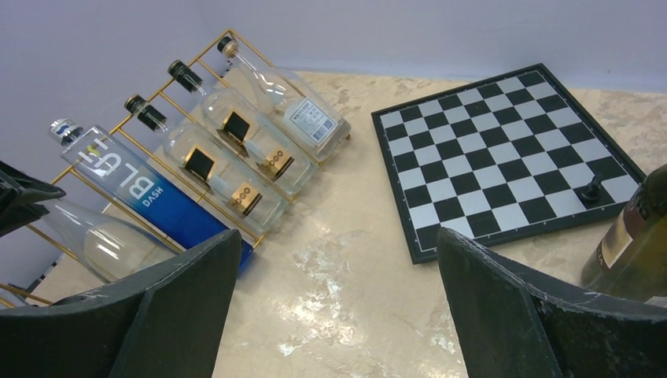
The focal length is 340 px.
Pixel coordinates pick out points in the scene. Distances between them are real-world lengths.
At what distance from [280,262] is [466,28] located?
525 mm

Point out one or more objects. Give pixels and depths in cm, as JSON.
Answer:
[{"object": "desk", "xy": [338, 276], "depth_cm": 49.5}, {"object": "dark bottle", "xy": [633, 236], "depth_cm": 27.7}]

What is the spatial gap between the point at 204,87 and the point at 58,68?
1.226 feet

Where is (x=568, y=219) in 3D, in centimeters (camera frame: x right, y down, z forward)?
(28.9, 3.2, 42.9)

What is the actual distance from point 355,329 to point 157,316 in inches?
15.52

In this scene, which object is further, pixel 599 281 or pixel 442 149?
pixel 442 149

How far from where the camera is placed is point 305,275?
510mm

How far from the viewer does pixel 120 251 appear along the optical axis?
0.45 m

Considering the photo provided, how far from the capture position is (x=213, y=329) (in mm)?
118

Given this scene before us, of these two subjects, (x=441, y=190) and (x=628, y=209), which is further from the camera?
(x=441, y=190)

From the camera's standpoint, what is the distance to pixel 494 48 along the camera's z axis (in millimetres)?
620

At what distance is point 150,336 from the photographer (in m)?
0.08

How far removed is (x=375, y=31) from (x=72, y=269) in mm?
763

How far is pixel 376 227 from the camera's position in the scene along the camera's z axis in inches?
20.65

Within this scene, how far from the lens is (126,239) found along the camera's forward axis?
45.5 cm

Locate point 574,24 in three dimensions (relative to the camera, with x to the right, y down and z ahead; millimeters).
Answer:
(371, -268, 534)

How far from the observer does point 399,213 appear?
1.651 feet

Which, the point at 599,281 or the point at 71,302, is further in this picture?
the point at 599,281
